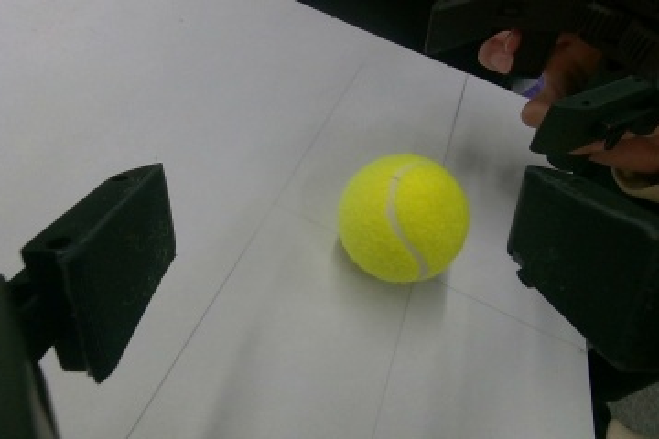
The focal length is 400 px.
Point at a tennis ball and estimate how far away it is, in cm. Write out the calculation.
Position in the image: (403, 214)
Edges: (339, 217), (467, 217)
Apparent size = 467 - 339 = 128 px
Real size ≈ 6.2 cm
Depth = focal length * real size / apparent size = 400 * 6.2 / 128 = 19.4 cm
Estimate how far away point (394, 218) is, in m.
0.179
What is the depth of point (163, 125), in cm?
25.6
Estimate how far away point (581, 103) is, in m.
0.144
